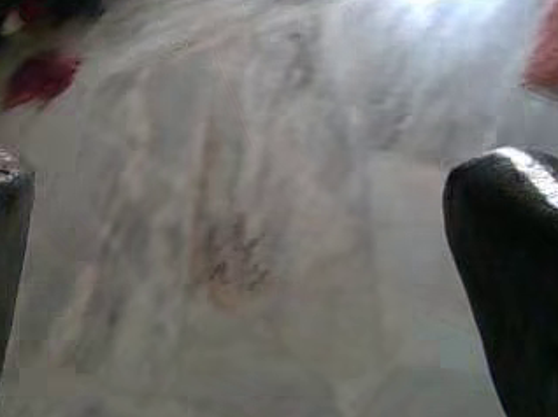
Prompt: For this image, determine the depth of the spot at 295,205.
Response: 1.178 m.

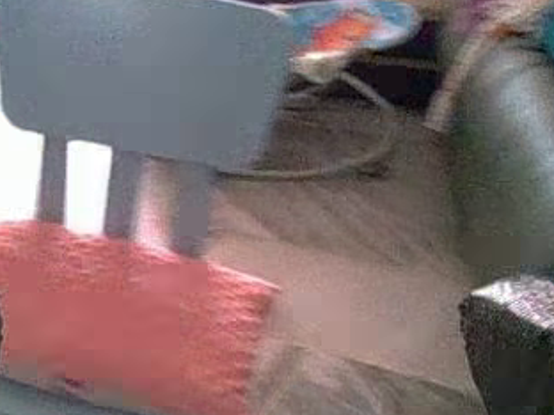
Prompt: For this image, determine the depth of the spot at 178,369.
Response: 0.687 m.

